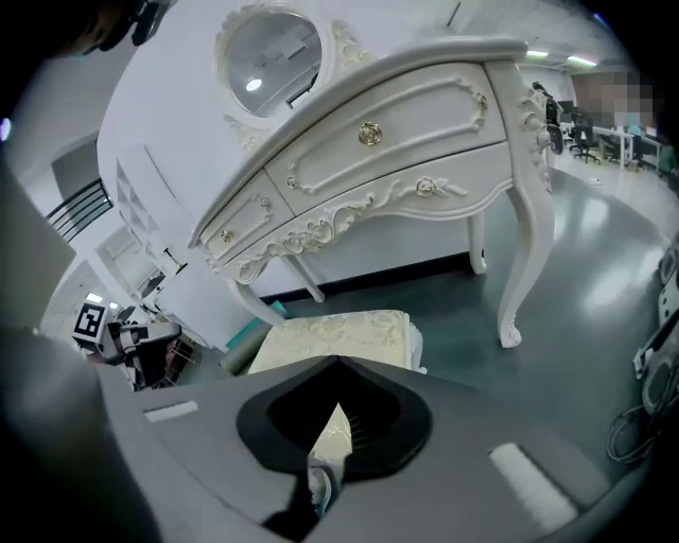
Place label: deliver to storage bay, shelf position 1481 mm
What is the true 3D distance from the point near (337, 337) to the surface at (352, 334)?
I get 0.029 m.
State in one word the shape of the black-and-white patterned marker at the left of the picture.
square
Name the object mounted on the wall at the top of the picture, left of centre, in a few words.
a mirror with an ornate frame
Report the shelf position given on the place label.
The shelf position is 1481 mm.
How far is the surface at (342, 323) to the table near (393, 159)?
That's roughly 0.278 m.
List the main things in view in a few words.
dressing table, mirror, cushioned seat, office chairs, cables
In this image, which is closer: the point near (337, 337) or the table near (393, 159)?
The table is in front.
